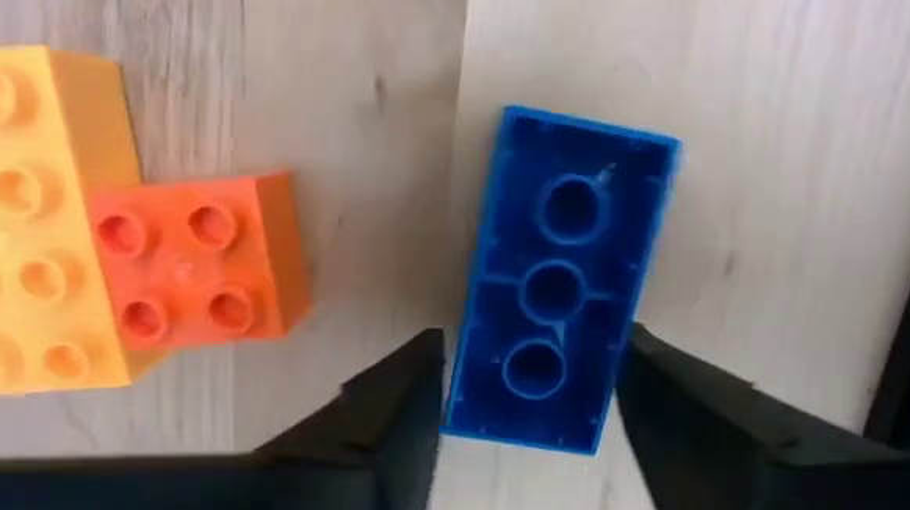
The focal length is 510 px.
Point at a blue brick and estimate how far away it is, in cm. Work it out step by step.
Position in the image: (563, 319)
Edges: (523, 446), (592, 121)
Size in the image = sqrt((592 - 523)**2 + (446 - 121)**2) = 332 px
Real size ~ 6.0 cm
Depth = focal length * real size / size in the image = 510 * 6.0 / 332 = 9.2 cm
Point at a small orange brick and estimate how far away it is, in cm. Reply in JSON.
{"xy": [202, 272], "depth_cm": 9.2}
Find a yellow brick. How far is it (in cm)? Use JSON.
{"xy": [39, 224], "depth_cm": 8.9}
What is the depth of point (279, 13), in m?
0.100
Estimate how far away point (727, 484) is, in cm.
6.7
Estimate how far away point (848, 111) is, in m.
0.107
